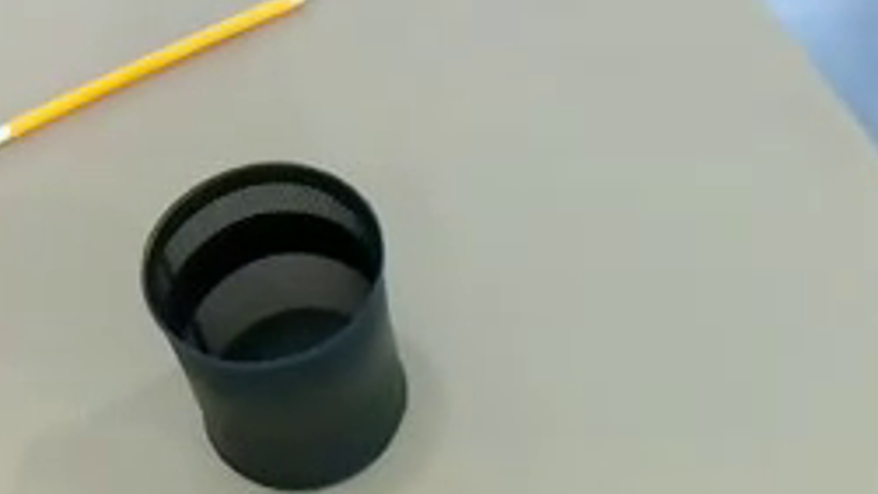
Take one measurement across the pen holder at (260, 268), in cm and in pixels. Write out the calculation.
Actual size ~ 12.1 cm
Edge pixels: (222, 177), (357, 469)
Size in the image = sqrt((357 - 222)**2 + (469 - 177)**2) = 322 px
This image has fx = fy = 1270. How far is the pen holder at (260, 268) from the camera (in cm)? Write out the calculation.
Distance from the camera = focal length * actual size / size in the image = 1270 * 12.1 / 322 = 47.7 cm
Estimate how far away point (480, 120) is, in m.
0.57
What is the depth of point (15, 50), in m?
0.58
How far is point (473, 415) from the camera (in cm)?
50.3
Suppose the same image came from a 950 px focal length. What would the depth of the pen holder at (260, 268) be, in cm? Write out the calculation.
Distance from the camera = focal length * actual size / size in the image = 950 * 12.1 / 322 = 35.7 cm
